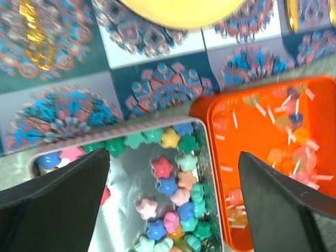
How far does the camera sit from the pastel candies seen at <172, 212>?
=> Roughly 31.7 cm.
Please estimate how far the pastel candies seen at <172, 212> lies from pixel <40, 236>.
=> It comes to 24.8 cm.
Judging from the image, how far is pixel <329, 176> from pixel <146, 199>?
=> Close to 25.9 cm.
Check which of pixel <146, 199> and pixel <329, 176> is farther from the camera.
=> Pixel <329, 176>, I'd say.
